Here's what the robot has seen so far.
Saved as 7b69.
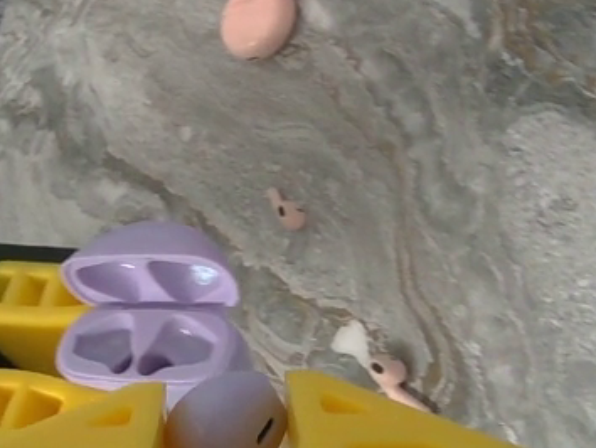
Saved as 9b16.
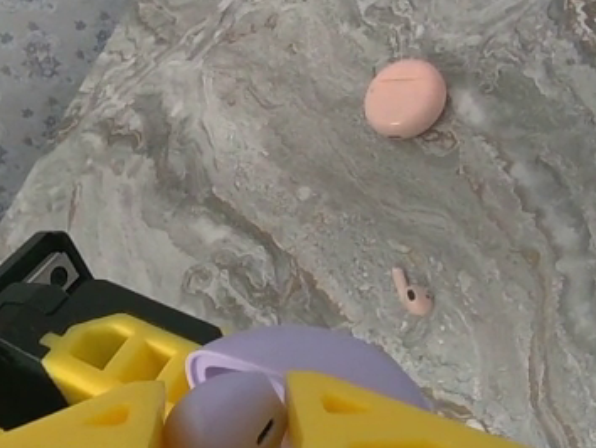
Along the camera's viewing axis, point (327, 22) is 0.479 metres out.
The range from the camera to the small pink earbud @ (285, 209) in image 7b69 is 0.332 metres.
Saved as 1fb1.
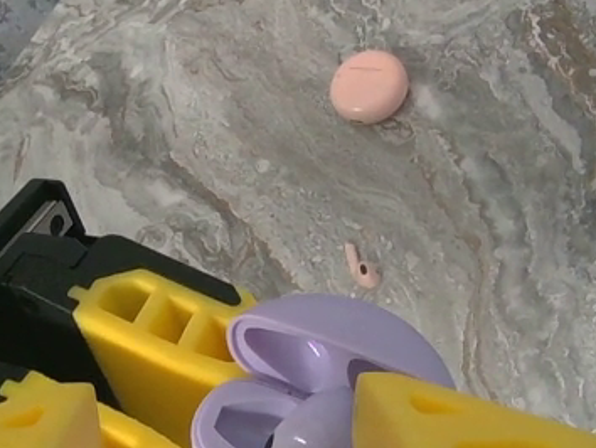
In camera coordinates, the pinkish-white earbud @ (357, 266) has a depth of 0.380 metres.
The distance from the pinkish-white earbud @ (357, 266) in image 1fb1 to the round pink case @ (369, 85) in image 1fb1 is 0.114 metres.
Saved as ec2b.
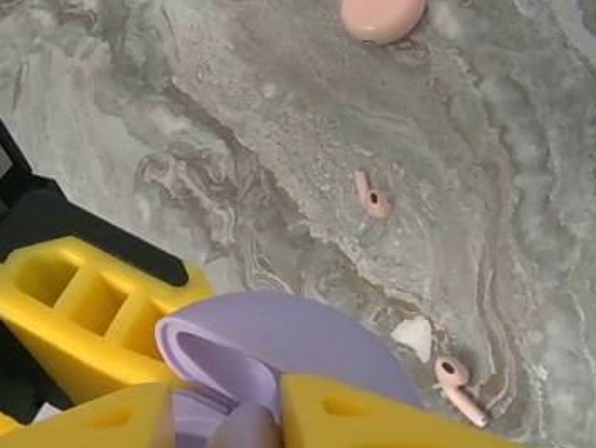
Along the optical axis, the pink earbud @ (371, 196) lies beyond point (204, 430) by 0.256 metres.
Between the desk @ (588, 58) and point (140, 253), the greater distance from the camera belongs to the desk @ (588, 58).
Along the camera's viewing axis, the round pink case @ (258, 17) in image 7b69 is 0.363 metres out.
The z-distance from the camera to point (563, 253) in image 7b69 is 0.262 metres.
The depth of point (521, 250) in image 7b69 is 0.272 metres.
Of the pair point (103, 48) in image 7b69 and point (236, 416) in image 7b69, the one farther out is point (103, 48) in image 7b69.
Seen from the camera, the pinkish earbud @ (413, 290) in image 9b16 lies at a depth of 0.348 metres.
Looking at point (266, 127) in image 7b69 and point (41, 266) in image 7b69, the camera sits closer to point (41, 266) in image 7b69.
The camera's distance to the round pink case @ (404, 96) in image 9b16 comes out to 0.387 metres.
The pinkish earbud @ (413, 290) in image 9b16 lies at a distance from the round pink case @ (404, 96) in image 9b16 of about 0.114 metres.
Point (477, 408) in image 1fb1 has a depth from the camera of 0.083 metres.
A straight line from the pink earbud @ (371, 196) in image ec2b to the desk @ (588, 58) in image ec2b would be 0.126 metres long.
